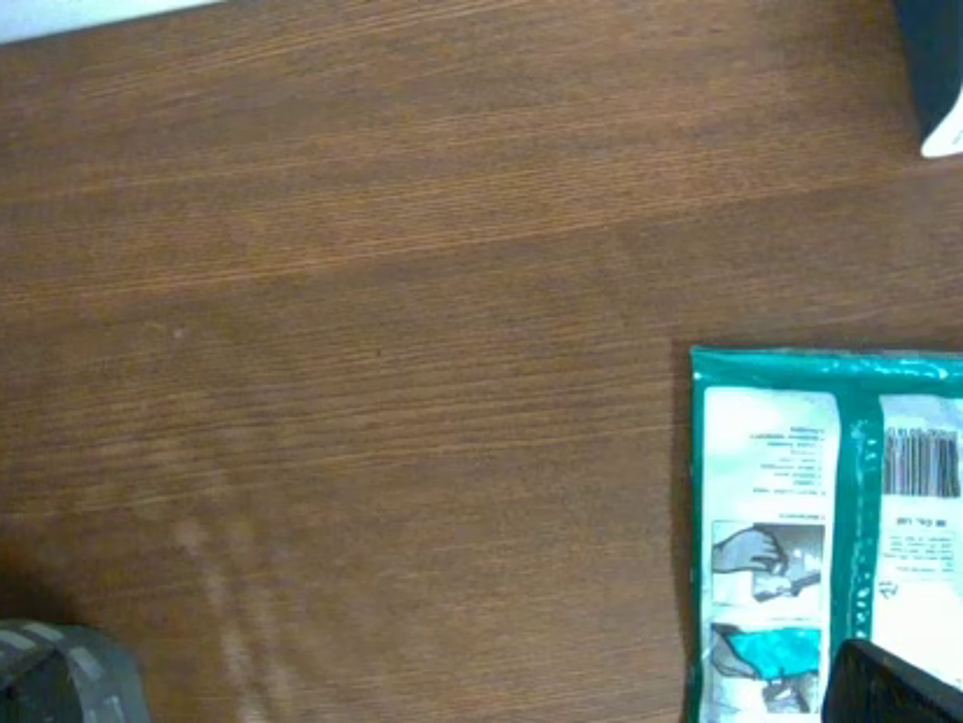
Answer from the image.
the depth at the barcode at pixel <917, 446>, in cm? 34.4cm
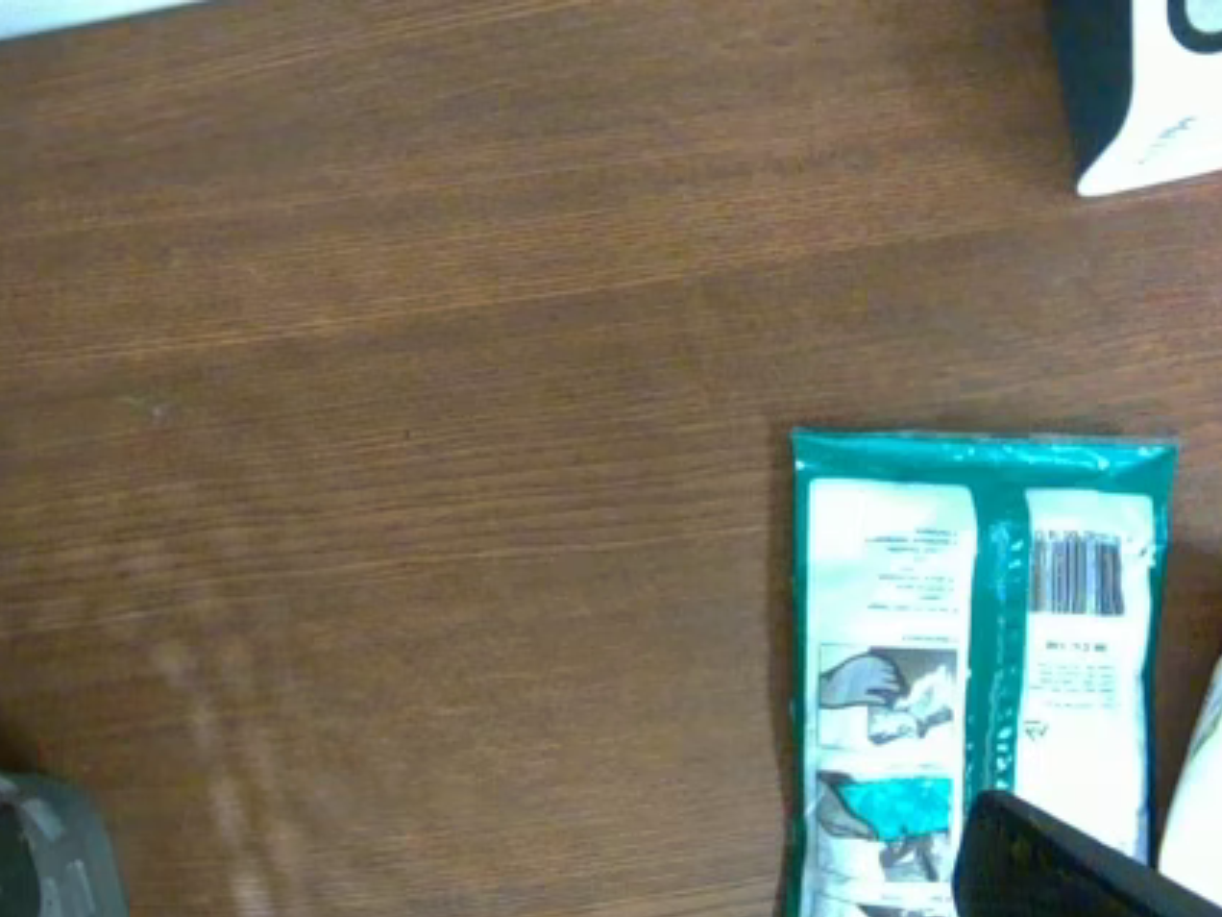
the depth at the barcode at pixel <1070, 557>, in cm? 34.5cm
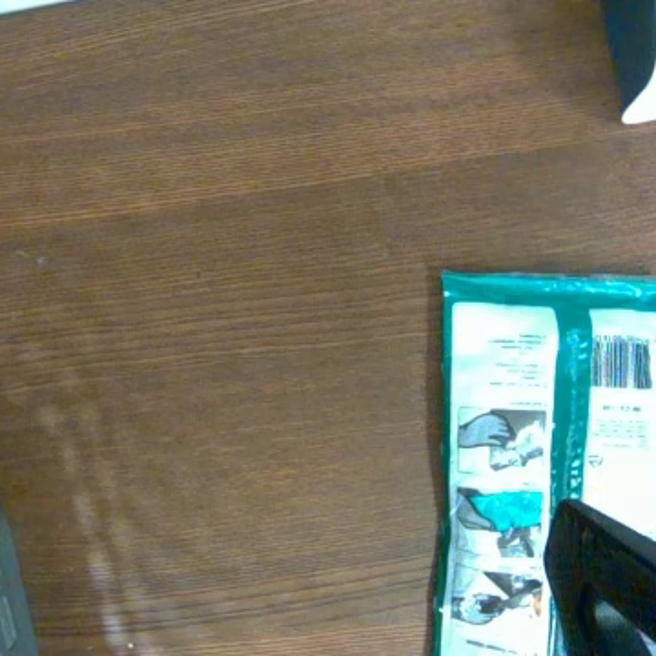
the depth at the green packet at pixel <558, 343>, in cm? 34.6cm
